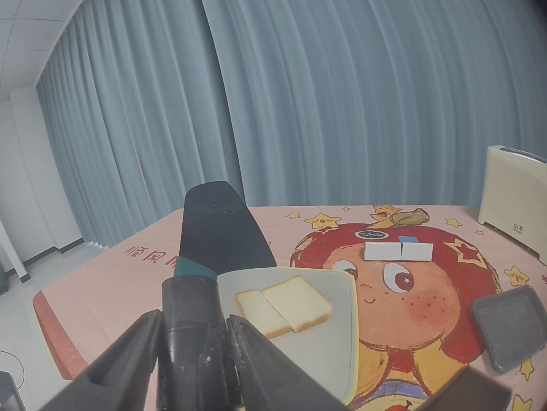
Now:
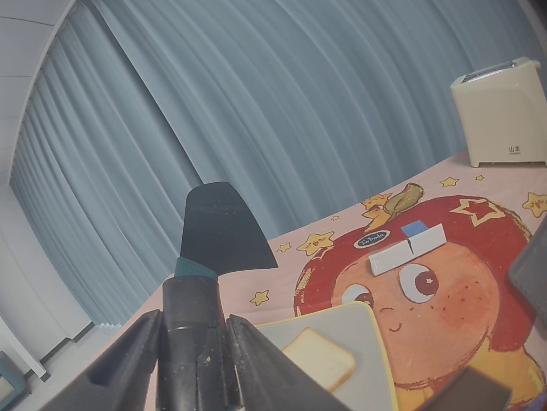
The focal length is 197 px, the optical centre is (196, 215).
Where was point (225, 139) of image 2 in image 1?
[270, 103]
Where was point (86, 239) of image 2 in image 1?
[101, 157]
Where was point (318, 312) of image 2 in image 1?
[310, 269]
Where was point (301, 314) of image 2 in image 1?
[295, 266]
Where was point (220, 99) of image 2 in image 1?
[278, 64]
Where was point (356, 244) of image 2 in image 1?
[357, 234]
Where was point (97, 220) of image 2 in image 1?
[117, 141]
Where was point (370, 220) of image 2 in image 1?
[375, 221]
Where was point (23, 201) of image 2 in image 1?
[46, 107]
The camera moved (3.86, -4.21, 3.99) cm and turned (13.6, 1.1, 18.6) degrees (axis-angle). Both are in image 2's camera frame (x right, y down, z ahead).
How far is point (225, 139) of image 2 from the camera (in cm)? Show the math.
Match in image 1: (270, 103)
Lens distortion: too large to triangulate
Depth by eye ≈ 90.4 cm
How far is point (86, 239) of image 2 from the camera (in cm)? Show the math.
Match in image 1: (101, 157)
Lens distortion: too large to triangulate
Depth by eye ≈ 176.6 cm
